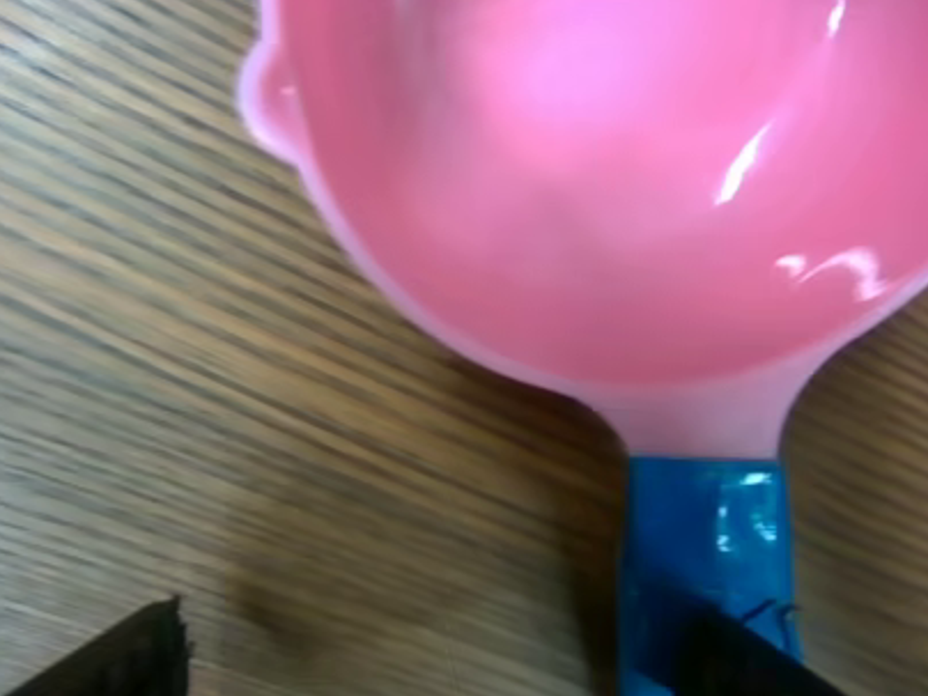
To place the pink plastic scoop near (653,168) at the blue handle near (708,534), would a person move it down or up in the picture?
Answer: down
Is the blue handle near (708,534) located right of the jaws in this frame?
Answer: yes
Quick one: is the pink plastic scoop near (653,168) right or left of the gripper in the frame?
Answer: right
